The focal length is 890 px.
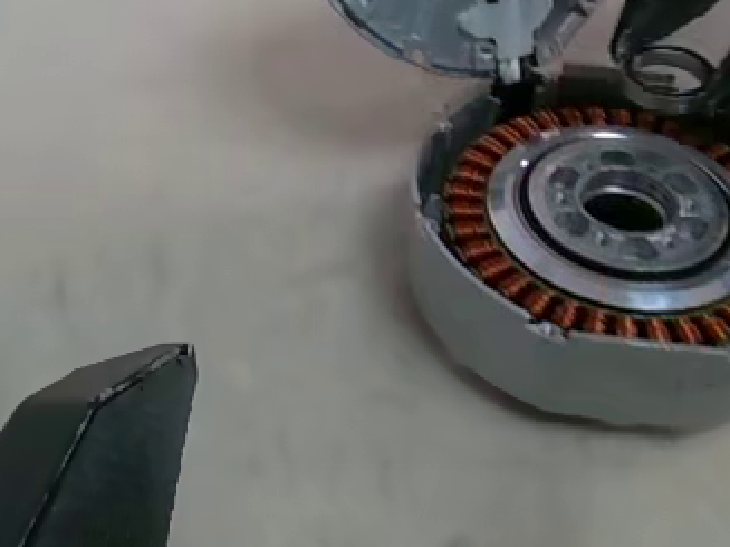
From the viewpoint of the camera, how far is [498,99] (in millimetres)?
195

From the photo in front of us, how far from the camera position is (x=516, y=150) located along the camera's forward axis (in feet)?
0.613

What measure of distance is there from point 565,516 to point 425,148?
0.077m

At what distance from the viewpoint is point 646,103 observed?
19.5 cm

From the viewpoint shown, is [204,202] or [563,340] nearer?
[563,340]

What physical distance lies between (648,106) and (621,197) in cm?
2.6

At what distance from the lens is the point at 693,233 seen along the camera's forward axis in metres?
0.174

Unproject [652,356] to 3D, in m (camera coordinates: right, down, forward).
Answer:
(0.049, 0.014, 0.148)

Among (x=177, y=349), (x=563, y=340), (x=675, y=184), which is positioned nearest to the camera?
(x=177, y=349)

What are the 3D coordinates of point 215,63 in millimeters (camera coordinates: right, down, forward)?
(-40, -57, 243)

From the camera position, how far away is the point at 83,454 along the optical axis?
71 millimetres

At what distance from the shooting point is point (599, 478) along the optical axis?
0.160 meters

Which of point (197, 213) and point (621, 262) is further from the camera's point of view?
point (197, 213)

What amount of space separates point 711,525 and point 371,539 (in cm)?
6.0

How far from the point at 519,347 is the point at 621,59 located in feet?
0.245

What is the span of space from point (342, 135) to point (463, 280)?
0.265 feet

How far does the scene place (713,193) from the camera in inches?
7.19

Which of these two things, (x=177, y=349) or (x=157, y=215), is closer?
(x=177, y=349)

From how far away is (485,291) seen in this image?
0.153 m

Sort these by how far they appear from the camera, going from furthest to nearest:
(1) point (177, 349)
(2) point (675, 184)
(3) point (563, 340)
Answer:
(2) point (675, 184), (3) point (563, 340), (1) point (177, 349)

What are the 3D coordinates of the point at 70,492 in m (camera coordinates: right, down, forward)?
(-0.022, 0.017, 0.068)

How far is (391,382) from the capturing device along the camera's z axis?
174 mm
